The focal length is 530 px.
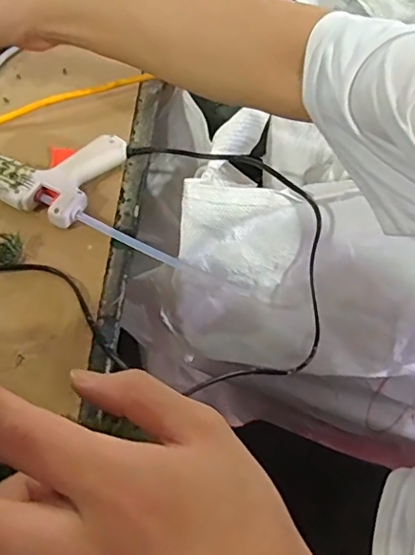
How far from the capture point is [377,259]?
1.566 feet

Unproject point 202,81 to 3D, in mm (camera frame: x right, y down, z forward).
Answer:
(-4, -155, 408)

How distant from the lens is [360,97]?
1.061 ft

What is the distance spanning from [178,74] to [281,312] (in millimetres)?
250

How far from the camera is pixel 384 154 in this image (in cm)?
34.4

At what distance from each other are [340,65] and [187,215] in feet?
0.599

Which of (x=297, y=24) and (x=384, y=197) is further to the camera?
(x=384, y=197)

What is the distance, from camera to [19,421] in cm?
18.2

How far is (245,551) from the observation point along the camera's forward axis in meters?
0.199

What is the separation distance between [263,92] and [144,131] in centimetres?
20.6

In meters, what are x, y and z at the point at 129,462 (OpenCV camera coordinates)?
(-0.027, 0.063, 0.191)

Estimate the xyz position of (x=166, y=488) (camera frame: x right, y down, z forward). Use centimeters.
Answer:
(-1.5, 7.2, 19.2)

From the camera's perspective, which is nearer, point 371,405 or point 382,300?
point 382,300

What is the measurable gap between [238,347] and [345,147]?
277mm

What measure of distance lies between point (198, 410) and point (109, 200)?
1.025 ft

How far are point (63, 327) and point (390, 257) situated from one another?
284 millimetres

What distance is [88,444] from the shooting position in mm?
189

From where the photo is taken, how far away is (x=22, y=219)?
18.77 inches

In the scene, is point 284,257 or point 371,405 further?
point 371,405

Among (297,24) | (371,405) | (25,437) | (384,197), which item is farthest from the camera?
(371,405)

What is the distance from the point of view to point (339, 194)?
448 millimetres

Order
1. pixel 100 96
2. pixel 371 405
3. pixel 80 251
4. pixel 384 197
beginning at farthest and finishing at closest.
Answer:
1. pixel 371 405
2. pixel 100 96
3. pixel 80 251
4. pixel 384 197

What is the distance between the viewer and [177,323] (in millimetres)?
565
